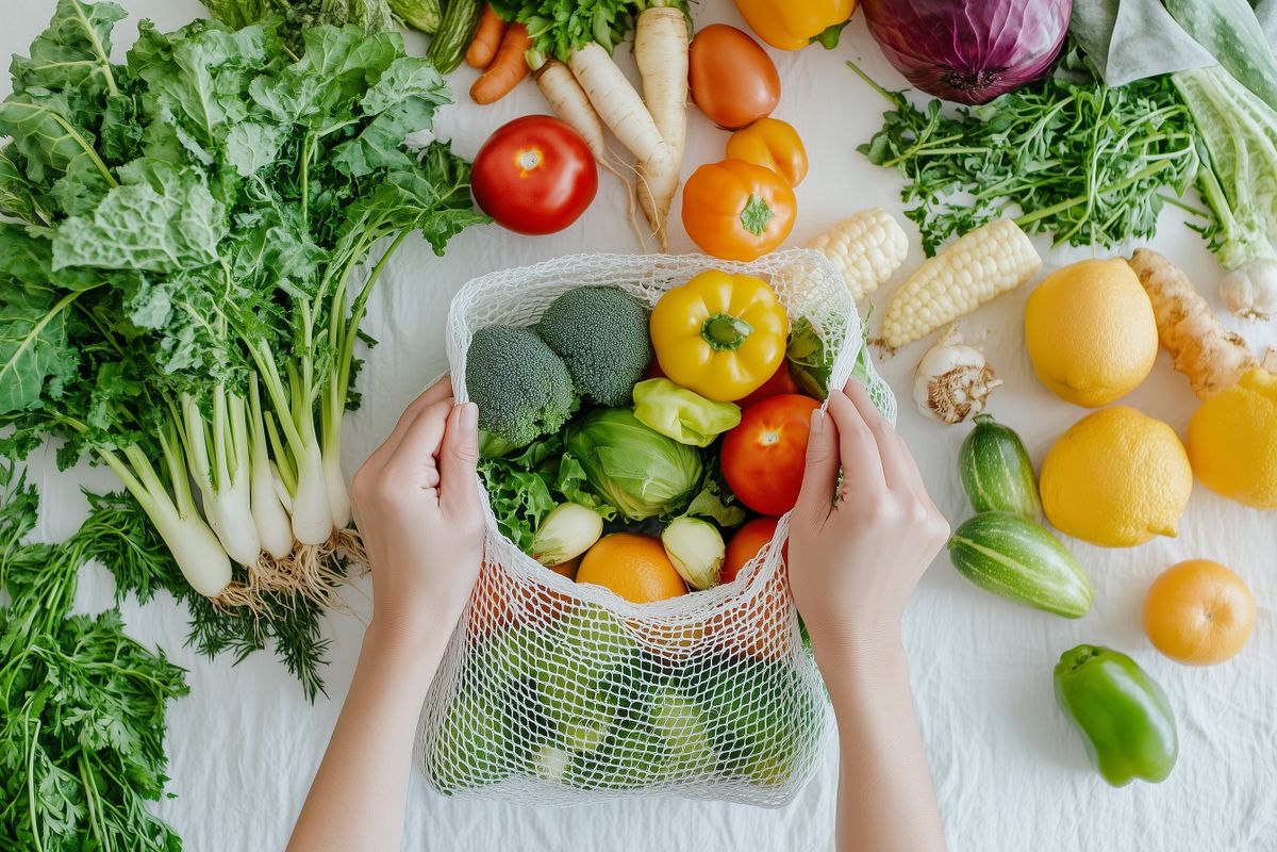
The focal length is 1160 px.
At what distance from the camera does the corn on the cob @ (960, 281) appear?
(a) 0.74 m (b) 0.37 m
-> a
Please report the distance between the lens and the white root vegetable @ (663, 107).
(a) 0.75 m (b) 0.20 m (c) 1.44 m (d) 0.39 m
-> a
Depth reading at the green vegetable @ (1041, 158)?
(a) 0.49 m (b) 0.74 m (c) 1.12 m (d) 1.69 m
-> b
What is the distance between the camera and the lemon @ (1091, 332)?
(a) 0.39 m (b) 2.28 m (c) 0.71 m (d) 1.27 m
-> c
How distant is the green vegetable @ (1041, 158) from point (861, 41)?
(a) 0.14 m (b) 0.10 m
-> a
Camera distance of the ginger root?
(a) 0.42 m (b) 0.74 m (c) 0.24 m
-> b
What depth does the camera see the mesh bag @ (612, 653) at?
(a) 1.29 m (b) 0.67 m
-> b
